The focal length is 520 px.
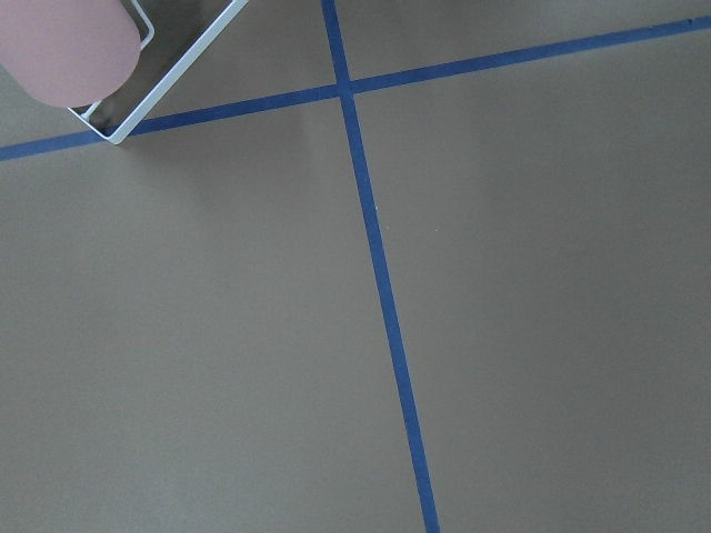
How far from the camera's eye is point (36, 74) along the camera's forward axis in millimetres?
294

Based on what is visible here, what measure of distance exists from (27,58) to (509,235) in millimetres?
326

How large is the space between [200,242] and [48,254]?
113 millimetres

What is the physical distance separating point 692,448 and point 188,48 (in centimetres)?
47.9

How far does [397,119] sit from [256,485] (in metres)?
0.290

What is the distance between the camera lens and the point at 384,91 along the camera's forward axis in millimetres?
388

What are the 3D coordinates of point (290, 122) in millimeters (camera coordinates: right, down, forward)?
(-49, -110, 386)

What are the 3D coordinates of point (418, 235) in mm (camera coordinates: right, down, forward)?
(46, -25, 385)

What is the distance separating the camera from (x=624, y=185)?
0.387 meters

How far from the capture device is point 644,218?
1.268 ft

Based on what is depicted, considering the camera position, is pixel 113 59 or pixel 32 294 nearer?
pixel 113 59

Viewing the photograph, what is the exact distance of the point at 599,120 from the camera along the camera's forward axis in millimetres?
389

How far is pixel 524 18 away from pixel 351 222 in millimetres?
203

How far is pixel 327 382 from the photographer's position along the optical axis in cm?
38.0

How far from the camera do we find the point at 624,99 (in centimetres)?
38.9

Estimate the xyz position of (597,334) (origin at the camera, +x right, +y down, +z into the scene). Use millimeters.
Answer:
(179, 48, 383)

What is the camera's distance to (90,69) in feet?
0.992

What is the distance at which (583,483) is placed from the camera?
1.247 feet

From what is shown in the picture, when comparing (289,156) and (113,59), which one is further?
(289,156)

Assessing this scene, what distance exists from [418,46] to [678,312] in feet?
0.914
